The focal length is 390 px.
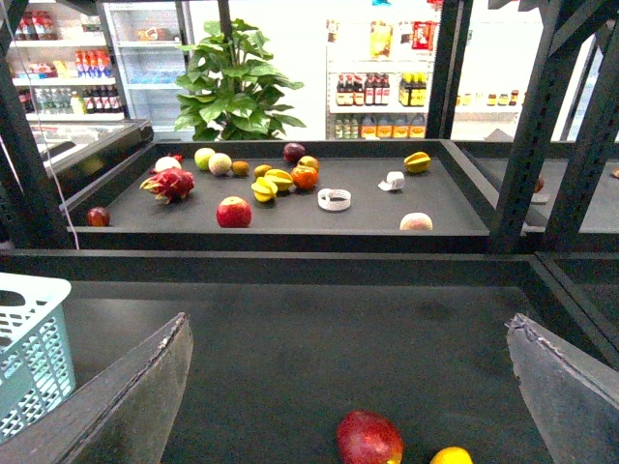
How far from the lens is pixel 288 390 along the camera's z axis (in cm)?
60.4

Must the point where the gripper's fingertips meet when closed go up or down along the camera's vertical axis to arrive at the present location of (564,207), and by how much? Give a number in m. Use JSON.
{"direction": "up", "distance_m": 0.082}

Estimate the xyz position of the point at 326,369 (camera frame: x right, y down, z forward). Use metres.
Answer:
(0.027, 0.222, 0.638)

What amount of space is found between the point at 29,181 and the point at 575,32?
1.040m

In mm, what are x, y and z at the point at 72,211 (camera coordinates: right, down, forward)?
(-639, -68, 1026)

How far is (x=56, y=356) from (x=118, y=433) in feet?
1.951

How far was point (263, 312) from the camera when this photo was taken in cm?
76.0

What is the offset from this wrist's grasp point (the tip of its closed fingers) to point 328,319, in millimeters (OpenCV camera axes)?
(28, 137, 639)

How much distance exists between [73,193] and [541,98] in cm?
122.0

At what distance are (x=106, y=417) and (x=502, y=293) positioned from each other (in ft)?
2.768

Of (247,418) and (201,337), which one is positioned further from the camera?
(201,337)

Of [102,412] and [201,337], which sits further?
[201,337]

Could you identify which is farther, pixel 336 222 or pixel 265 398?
pixel 336 222

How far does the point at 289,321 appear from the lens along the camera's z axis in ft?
2.418

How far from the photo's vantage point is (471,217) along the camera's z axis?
1059mm

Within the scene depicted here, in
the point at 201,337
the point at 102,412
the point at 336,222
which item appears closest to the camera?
the point at 102,412

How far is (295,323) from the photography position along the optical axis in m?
0.734

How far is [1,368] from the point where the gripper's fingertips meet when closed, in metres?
0.534

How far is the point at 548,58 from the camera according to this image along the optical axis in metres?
0.635

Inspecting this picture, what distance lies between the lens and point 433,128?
1808 mm

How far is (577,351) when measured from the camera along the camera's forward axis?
0.080 m

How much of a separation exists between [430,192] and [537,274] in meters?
0.514

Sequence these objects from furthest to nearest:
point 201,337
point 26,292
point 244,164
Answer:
1. point 244,164
2. point 201,337
3. point 26,292

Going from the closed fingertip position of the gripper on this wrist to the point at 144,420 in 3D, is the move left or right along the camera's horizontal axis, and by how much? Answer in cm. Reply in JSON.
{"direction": "left", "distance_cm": 4.1}

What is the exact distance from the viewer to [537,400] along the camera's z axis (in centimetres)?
8.8

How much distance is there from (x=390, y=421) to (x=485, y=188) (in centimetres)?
78.7

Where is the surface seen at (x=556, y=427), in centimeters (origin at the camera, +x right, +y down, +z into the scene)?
(5.3, 4.1, 8.2)
